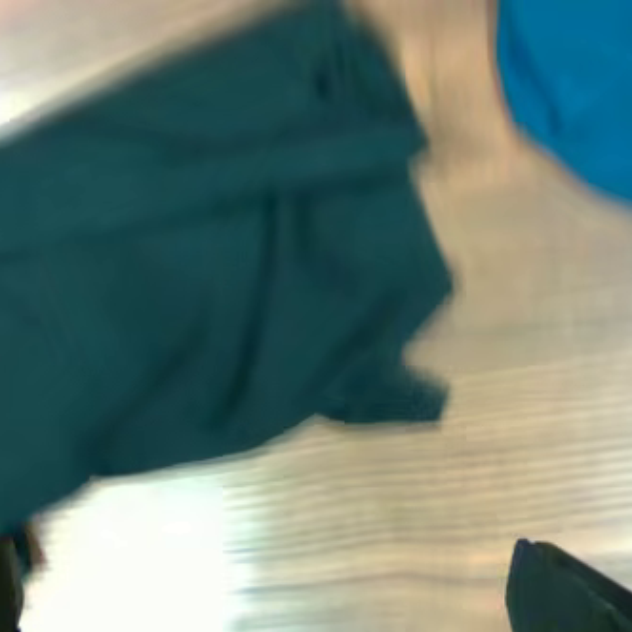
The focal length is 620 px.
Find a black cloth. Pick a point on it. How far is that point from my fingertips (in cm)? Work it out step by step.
Where the fingertips would meet: at (276, 567), depth ≈ 9.5 cm
Black cloth: at (128, 284), depth ≈ 44.3 cm
Ahead = object depth - fingertip depth = 44.3 - 9.5 = 34.8 cm
Right of the fingertips ≈ -10.7 cm
Down from the fingertips ≈ -7.5 cm
Straight-line distance = √(ahead² + right² + down²) = √(34.8² + (-10.7)² + (-7.5)²) = 37.2 cm
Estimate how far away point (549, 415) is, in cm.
38.0
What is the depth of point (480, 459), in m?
0.391
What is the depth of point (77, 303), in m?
0.453
